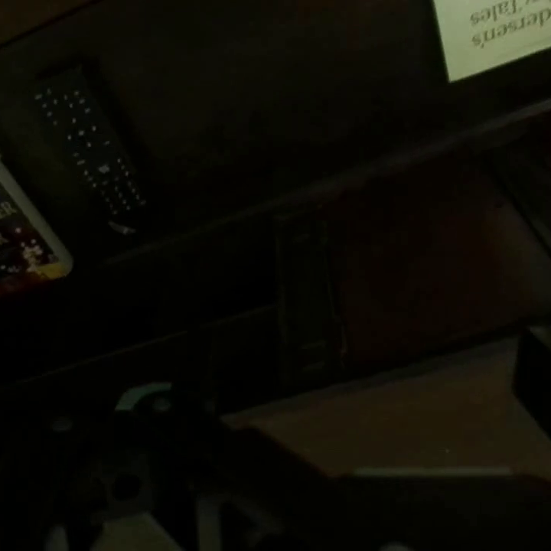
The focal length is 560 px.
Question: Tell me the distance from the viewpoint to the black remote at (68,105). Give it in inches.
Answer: 18.5 in

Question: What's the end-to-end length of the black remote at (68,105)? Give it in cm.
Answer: 15.7 cm

